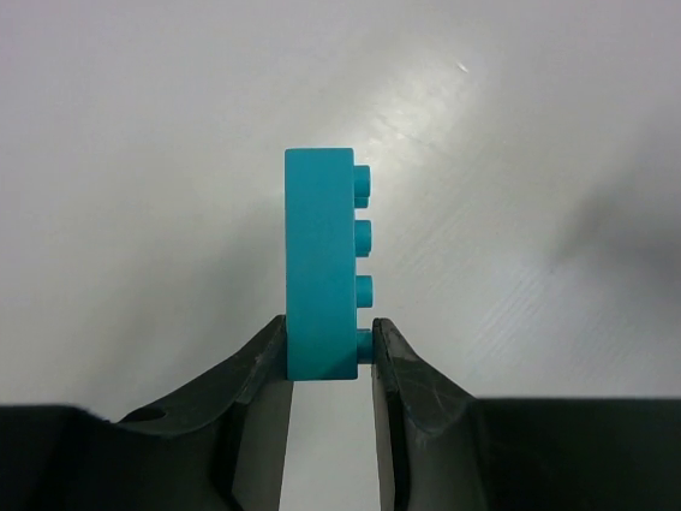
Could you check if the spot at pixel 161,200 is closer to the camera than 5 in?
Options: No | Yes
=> No
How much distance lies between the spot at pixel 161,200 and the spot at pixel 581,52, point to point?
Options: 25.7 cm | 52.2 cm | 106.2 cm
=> 25.7 cm
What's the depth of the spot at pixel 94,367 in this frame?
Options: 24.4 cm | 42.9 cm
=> 24.4 cm
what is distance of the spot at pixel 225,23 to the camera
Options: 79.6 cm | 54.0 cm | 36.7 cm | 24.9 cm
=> 24.9 cm
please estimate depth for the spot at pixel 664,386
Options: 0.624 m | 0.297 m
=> 0.297 m
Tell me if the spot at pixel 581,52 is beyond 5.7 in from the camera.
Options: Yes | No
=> Yes
